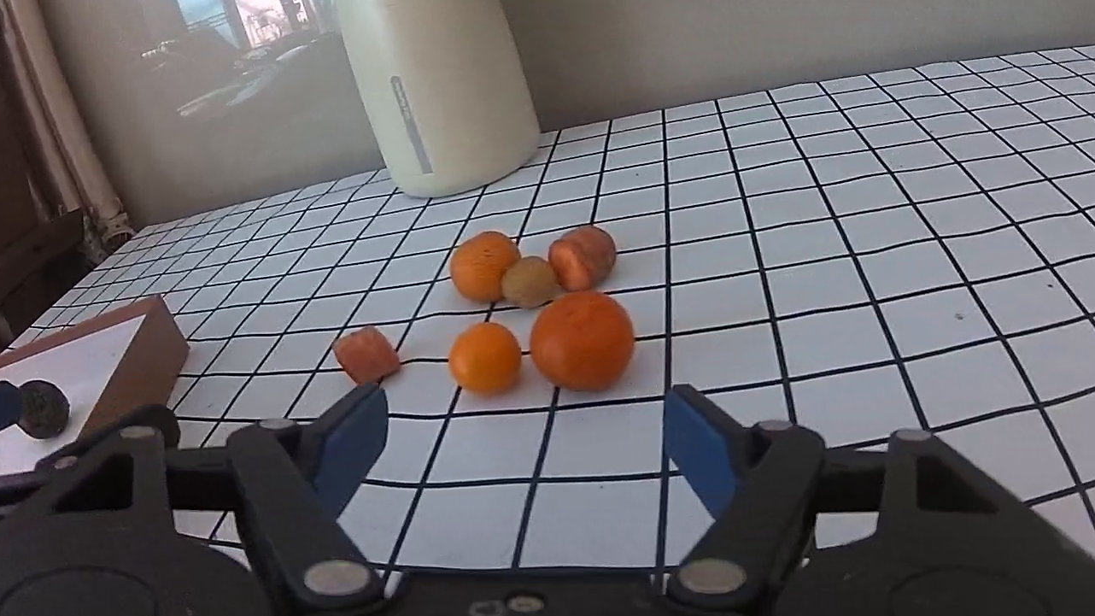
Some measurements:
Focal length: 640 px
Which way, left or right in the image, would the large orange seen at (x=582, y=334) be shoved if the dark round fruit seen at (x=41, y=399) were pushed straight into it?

Right.

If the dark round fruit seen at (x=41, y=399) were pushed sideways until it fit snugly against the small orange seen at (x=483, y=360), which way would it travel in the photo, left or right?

Right.

